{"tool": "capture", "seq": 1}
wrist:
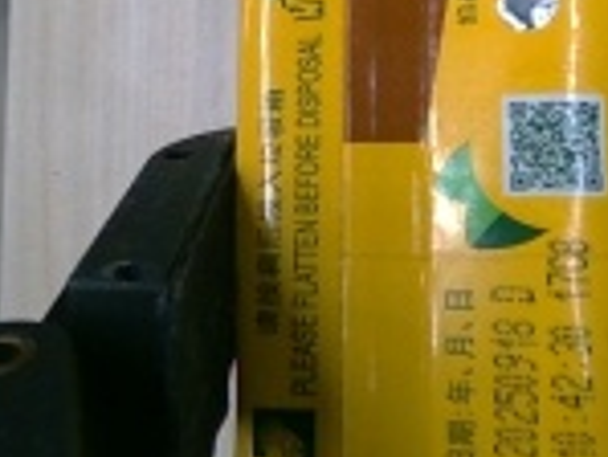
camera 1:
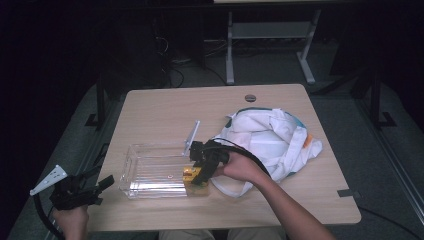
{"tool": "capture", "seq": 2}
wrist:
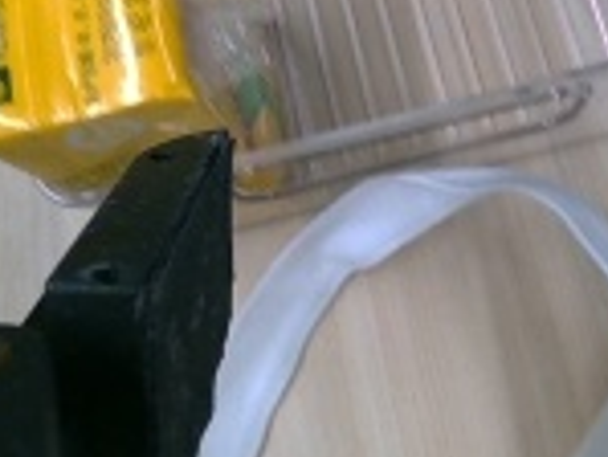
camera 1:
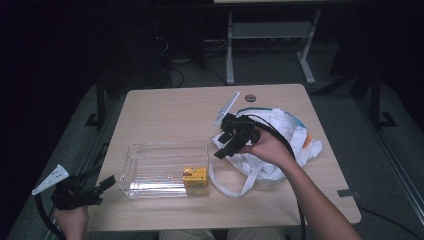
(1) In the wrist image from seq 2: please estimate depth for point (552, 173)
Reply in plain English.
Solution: Around 9.8 inches.
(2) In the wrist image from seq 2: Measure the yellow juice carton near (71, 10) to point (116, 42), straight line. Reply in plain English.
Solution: Looks like 0.4 inches.
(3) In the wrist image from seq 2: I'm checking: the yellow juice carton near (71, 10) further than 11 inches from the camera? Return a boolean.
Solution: False
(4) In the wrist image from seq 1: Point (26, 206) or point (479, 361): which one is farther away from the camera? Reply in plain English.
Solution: That's point (26, 206).
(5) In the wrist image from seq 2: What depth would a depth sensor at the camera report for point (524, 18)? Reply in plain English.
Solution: 10.2 inches from the camera.
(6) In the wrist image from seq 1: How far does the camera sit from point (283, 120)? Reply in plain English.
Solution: About 3.3 inches from the camera.
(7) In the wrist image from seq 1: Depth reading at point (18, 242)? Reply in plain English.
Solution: Its depth is about 8.6 inches.
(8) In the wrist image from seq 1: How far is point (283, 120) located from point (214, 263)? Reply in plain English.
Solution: Straight line: 0.6 inches.
